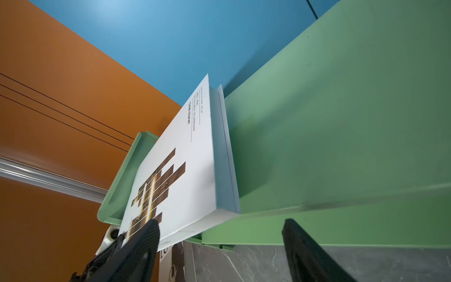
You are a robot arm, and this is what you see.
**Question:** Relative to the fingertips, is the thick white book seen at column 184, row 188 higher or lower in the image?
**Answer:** higher

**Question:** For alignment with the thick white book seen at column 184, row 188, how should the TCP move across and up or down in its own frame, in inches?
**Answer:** 1.4 left, then 1.1 down

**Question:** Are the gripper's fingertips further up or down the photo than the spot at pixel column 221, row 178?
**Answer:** down

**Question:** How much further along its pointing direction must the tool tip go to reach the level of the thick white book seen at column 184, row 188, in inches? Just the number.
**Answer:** 2.3

